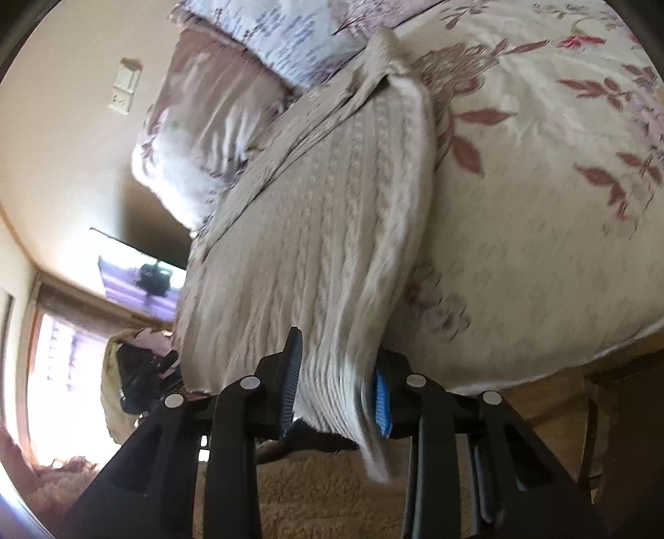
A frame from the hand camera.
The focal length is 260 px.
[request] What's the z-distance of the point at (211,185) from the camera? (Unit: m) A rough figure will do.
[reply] Close to 0.53 meters.
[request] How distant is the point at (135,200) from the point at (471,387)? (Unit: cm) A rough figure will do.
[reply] It's about 107 centimeters.
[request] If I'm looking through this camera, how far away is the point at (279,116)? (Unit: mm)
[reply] Approximately 407 millimeters.
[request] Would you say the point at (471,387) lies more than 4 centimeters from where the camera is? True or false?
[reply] true
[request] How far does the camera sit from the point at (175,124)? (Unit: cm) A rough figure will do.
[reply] I'd estimate 40 centimeters.
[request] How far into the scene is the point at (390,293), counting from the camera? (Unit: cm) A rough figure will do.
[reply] The camera is 12 centimeters from the point at (390,293).
